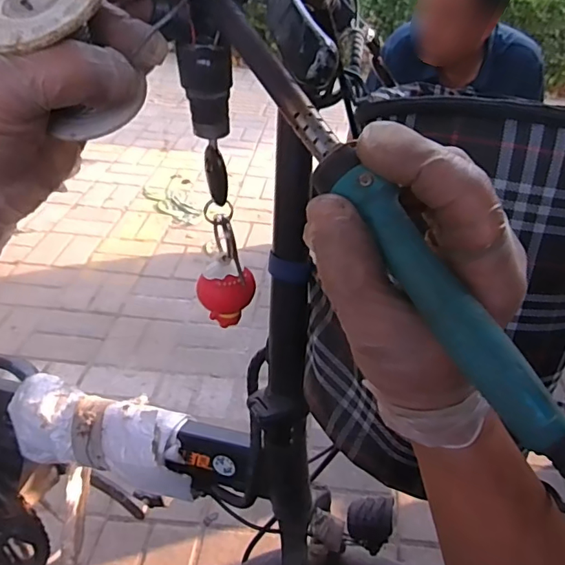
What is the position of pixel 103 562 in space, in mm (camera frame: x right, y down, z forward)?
(-334, 537, 959)

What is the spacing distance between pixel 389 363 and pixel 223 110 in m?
0.16

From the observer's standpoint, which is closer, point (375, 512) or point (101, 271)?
point (375, 512)

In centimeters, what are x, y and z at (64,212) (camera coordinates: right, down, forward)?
(-79.1, -25.4, 192.4)

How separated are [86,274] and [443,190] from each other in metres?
1.61

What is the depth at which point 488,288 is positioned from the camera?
171 millimetres

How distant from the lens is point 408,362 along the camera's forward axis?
0.19 metres

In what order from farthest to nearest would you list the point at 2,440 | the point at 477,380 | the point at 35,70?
the point at 2,440 > the point at 35,70 > the point at 477,380

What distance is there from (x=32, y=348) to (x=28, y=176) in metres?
1.26

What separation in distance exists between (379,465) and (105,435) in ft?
1.25

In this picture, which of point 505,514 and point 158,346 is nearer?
point 505,514

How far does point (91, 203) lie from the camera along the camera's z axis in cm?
196.4

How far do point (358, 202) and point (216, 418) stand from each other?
108.5 cm

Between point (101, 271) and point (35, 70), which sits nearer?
point (35, 70)

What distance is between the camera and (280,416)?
51.9 centimetres

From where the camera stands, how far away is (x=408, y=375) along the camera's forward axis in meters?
0.20

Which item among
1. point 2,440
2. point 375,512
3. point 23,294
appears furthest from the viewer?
point 23,294

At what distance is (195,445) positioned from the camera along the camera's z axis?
60.5 cm

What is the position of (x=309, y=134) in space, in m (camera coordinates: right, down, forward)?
(0.012, -0.058, 0.198)

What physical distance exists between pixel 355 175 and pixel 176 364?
3.976 ft

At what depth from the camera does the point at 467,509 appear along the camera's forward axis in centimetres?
24.3

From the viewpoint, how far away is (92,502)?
1.04 m

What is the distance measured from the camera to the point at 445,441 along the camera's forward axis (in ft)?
0.70
